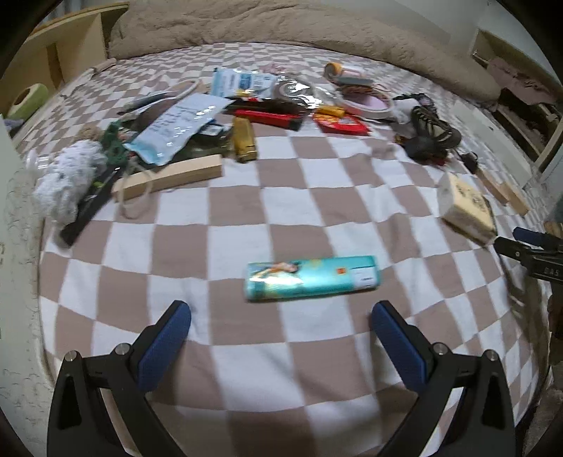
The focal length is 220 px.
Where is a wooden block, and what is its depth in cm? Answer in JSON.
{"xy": [200, 168], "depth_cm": 15.6}
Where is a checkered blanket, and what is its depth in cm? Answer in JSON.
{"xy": [296, 377], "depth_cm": 9.4}
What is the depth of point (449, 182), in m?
0.161
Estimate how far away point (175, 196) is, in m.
0.150
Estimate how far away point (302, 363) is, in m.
0.098
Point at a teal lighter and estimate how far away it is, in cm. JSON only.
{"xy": [333, 275], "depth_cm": 12.0}
